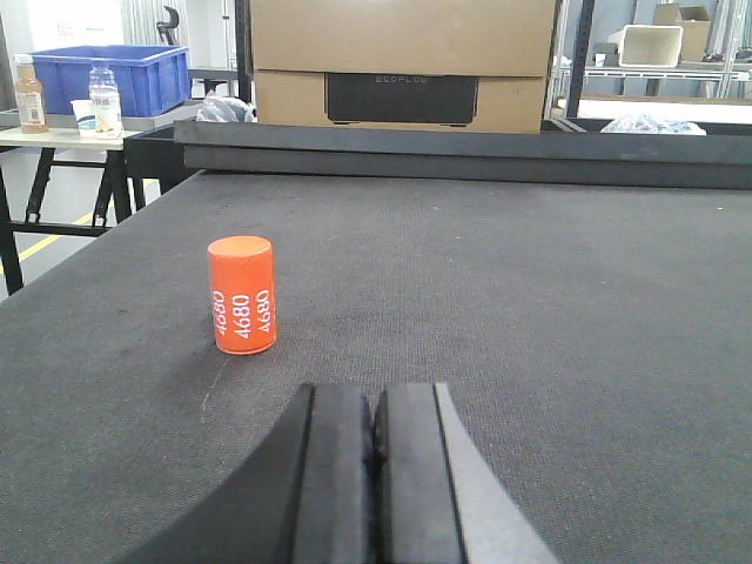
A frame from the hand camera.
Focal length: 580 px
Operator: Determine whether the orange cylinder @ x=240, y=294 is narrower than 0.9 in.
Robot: No.
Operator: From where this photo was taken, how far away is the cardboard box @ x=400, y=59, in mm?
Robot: The camera is 907 mm from the cardboard box @ x=400, y=59.
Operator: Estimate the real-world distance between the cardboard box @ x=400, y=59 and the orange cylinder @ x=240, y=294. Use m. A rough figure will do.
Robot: About 0.61 m, straight-line.
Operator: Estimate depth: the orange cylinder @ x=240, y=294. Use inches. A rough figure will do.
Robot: Its depth is about 16 in.
